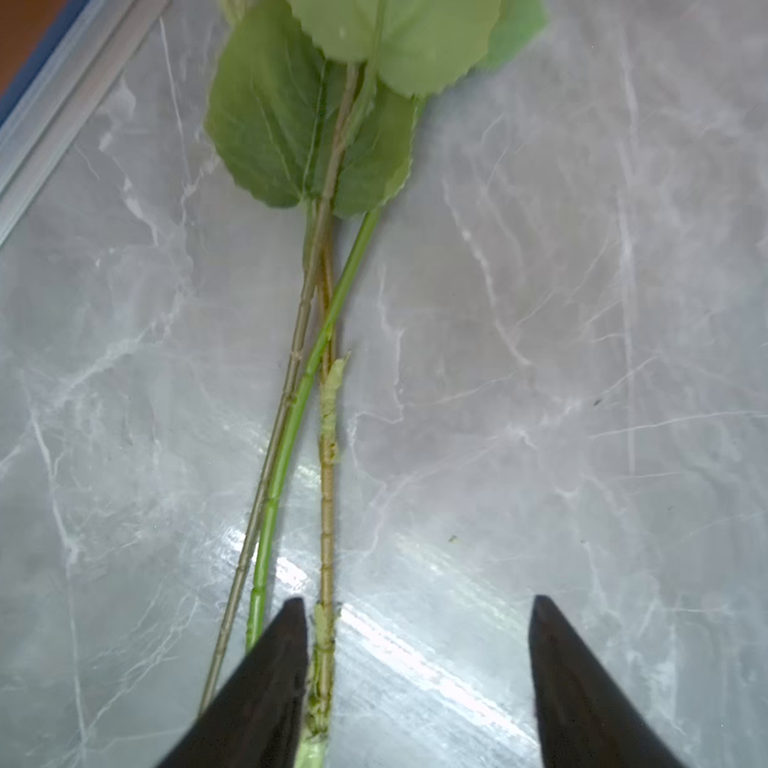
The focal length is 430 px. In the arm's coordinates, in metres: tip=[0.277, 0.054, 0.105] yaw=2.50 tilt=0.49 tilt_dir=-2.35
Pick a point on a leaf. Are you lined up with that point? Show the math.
Leaf: pixel (436, 33)
Going straight down, the gripper lands at: (398, 504)
Gap right in the image: about 0.011 m
Gap up in the image: about 0.158 m
Image right, in the arm's axes = (cos(yaw), sin(yaw)) = (cos(2.50), sin(2.50)) = (-0.801, 0.598)
Image up, in the arm's axes = (-sin(yaw), cos(yaw)) = (-0.598, -0.801)
Move = gap right * image right + gap up * image up = 0.011 * (-0.801, 0.598) + 0.158 * (-0.598, -0.801) = (-0.103, -0.120) m
Goal = tip + move = (0.277, 0.054) + (-0.103, -0.120) = (0.174, -0.066) m
Length of the move = sqrt((-0.103)^2 + (-0.120)^2) = 0.158 m
Lined up (within 0.02 m)? 0.158 >= 0.02, so no
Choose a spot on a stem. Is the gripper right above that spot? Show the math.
Stem: pixel (372, 217)
Going straight down, the gripper lands at: (398, 504)
Gap right in the image: about -0.011 m
Gap up in the image: about 0.109 m
Image right, in the arm's axes = (cos(yaw), sin(yaw)) = (cos(2.50), sin(2.50)) = (-0.801, 0.598)
Image up, in the arm's axes = (-sin(yaw), cos(yaw)) = (-0.598, -0.801)
Move = gap right * image right + gap up * image up = -0.011 * (-0.801, 0.598) + 0.109 * (-0.598, -0.801) = (-0.056, -0.094) m
Goal = tip + move = (0.277, 0.054) + (-0.056, -0.094) = (0.221, -0.040) m
Length of the move = sqrt((-0.056)^2 + (-0.094)^2) = 0.109 m
Lined up (within 0.02 m)? 0.109 >= 0.02, so no
